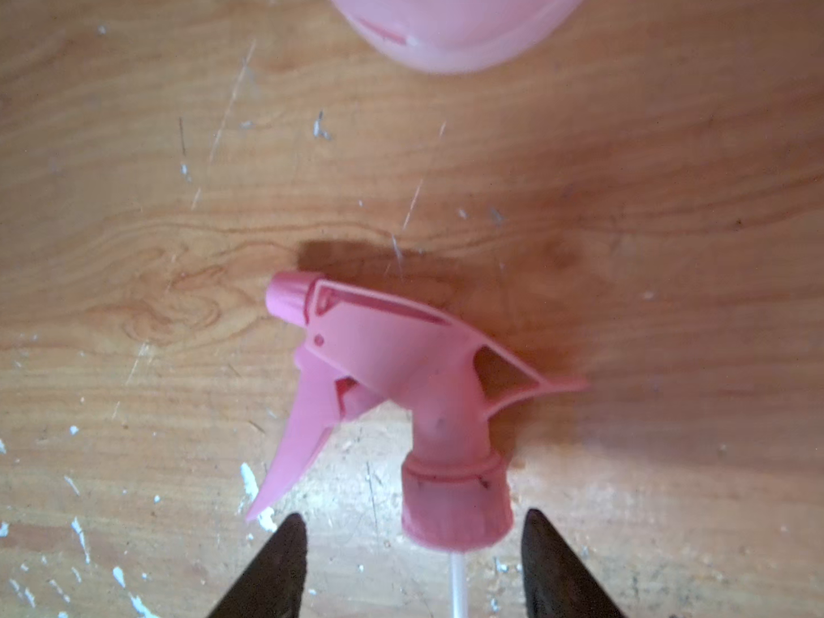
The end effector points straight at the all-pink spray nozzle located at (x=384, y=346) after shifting 9 millimetres to the left and 35 millimetres up.
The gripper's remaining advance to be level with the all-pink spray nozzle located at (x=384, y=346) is 26 millimetres.
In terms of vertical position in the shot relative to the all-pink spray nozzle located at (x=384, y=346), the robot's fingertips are further down.
